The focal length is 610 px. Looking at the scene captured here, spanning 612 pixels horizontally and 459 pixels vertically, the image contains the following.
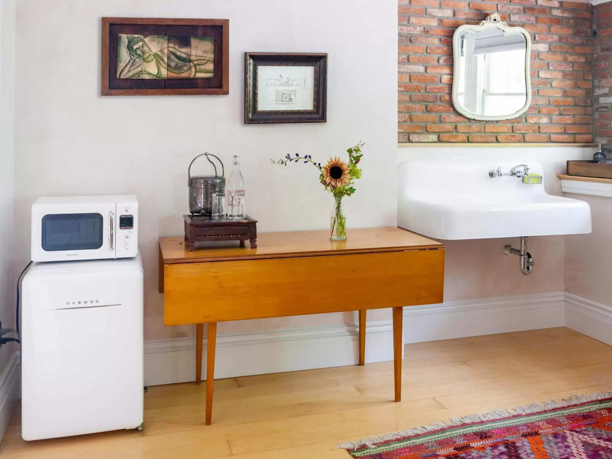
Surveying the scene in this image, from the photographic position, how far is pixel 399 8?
3.45 m

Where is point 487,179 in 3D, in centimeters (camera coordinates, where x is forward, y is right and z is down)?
(361, 108, -30)

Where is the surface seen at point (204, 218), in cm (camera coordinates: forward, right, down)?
(265, -44, -5)

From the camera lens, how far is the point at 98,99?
2.77 metres

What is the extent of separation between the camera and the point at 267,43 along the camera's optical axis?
296 centimetres

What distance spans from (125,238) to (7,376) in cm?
82

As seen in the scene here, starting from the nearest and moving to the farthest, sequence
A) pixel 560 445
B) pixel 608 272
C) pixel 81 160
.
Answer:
pixel 560 445 → pixel 81 160 → pixel 608 272

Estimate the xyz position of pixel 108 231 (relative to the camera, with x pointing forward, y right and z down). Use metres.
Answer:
(2.45, -0.79, 0.01)

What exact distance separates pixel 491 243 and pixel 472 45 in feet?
3.87

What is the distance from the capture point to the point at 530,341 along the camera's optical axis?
11.8ft

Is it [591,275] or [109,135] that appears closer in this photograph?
[109,135]

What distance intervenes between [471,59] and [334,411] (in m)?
2.17

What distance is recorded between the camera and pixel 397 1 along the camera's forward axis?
316 cm

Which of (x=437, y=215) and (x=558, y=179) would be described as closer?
(x=437, y=215)

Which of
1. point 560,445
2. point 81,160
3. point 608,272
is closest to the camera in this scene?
point 560,445

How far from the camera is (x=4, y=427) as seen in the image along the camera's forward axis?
2.48 meters

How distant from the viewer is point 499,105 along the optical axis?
3653 mm

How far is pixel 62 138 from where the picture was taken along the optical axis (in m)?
2.75

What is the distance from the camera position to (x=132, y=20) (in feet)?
8.99

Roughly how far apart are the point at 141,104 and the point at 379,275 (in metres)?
1.35

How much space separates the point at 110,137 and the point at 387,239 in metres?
1.36

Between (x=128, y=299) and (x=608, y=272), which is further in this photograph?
(x=608, y=272)

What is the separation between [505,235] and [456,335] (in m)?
0.93
